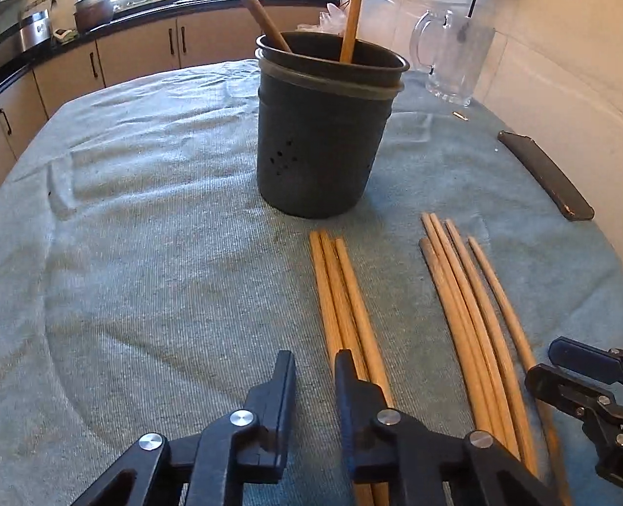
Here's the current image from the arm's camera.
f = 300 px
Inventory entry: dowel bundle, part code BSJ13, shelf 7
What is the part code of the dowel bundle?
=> The dowel bundle's part code is BSJ13.
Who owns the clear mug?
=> Can't tell from the photo
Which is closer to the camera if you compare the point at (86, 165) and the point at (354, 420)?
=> the point at (354, 420)
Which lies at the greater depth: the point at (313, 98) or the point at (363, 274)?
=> the point at (363, 274)
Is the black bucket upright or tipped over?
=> Upright
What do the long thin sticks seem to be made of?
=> Wood
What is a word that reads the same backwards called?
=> A word that reads the same backwards is called a palindrome.
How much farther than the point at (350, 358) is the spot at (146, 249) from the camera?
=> 4 centimeters
